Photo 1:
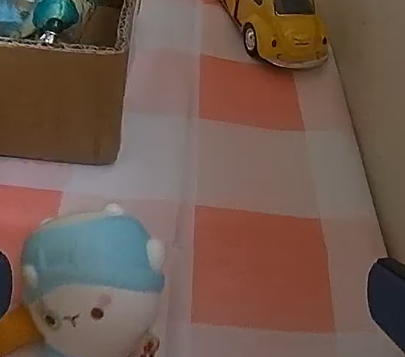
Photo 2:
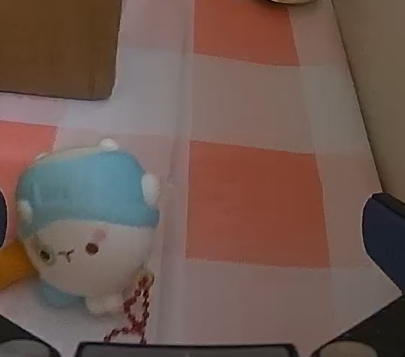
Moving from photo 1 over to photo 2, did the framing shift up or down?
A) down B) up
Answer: A
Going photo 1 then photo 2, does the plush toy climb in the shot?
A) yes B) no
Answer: A
